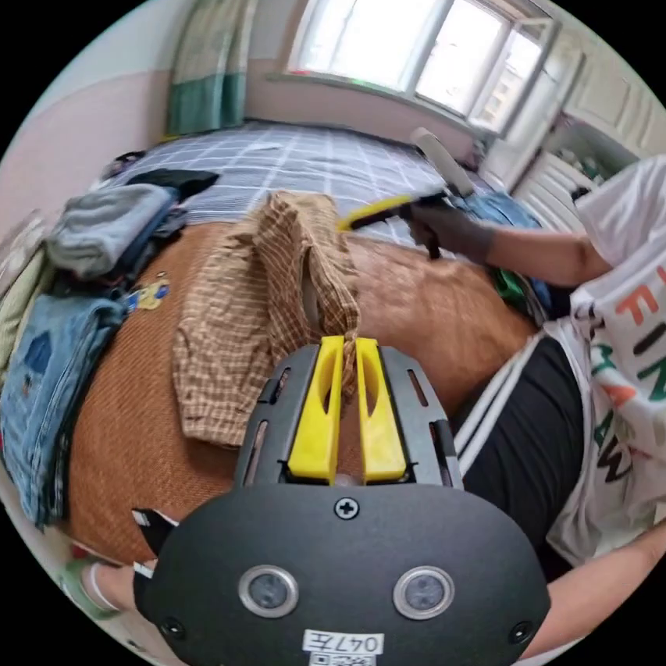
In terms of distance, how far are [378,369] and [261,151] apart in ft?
3.939

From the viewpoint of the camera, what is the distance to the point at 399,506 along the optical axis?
0.043m

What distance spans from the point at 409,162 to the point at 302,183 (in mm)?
1012

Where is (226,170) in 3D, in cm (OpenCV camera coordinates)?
(-41.1, -61.0, 64.5)

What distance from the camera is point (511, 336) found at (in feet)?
1.522

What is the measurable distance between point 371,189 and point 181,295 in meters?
0.764

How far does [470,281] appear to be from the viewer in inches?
21.68

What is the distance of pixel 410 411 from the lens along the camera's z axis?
0.247 feet

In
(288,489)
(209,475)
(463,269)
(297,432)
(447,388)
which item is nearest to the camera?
(288,489)

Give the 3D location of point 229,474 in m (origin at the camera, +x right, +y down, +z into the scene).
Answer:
(-0.132, 0.173, 0.223)

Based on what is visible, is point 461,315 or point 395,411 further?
point 461,315

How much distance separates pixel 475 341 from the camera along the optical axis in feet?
1.405

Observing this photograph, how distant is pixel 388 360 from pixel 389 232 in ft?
1.951

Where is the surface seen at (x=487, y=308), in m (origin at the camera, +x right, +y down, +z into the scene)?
(0.418, -0.071, 0.503)

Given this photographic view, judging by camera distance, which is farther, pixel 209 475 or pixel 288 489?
pixel 209 475

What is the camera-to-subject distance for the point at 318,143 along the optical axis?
100.9 centimetres

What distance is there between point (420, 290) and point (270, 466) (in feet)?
1.630

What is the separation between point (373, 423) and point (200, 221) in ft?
1.973

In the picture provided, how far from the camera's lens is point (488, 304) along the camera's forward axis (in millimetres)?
511

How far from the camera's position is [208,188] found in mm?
551

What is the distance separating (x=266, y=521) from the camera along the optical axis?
4.1 cm

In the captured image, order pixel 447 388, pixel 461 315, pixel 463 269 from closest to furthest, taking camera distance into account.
pixel 447 388 < pixel 461 315 < pixel 463 269

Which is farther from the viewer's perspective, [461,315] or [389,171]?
[389,171]
